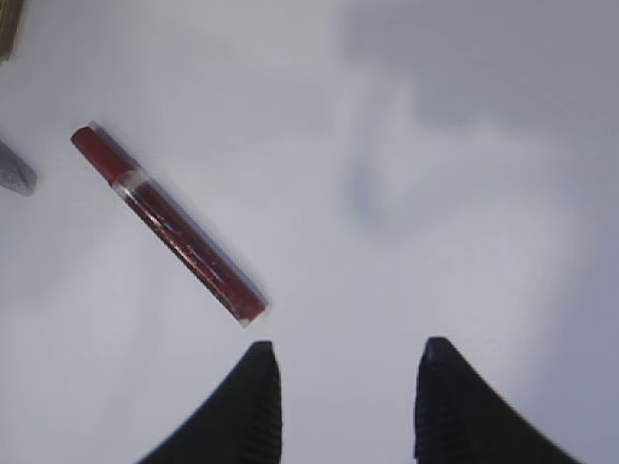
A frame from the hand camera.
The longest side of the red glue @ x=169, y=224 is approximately 13.0cm.
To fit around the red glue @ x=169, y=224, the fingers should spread 1.7cm.
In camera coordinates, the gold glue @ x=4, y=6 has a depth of 30.2cm.
